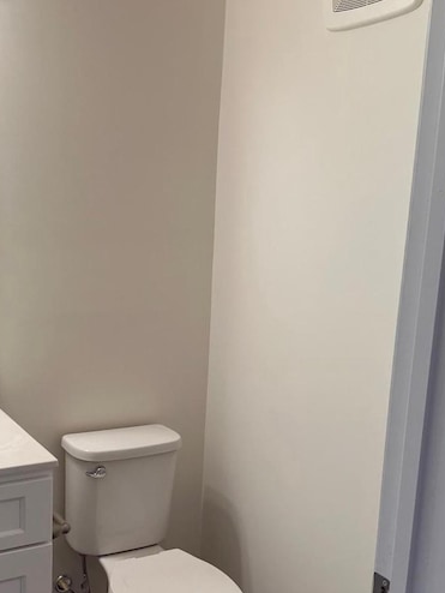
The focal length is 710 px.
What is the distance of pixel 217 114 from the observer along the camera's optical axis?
2.34 m

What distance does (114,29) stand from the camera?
6.90ft

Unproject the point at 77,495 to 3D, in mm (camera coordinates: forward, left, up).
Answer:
(2038, 431, -590)

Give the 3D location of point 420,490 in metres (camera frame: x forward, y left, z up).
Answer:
(0.76, -0.21, -0.21)

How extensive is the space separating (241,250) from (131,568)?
102 cm

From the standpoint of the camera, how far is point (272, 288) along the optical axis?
2.12 metres

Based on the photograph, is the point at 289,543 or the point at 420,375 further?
the point at 289,543

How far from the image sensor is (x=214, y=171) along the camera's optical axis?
235cm

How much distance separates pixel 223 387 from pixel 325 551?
2.13 ft

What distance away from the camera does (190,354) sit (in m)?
2.37

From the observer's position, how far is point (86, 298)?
7.02 ft

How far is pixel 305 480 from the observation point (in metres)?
1.99

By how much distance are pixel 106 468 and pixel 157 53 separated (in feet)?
4.12

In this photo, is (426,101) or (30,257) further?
(30,257)

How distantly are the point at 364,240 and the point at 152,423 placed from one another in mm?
953

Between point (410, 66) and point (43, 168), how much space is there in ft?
3.32

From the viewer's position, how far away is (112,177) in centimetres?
215

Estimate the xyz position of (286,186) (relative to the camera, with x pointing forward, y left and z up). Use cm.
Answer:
(206, -18, 31)

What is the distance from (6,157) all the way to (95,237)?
0.35 metres

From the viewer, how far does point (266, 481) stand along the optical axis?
215cm

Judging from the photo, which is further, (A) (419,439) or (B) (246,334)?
(B) (246,334)
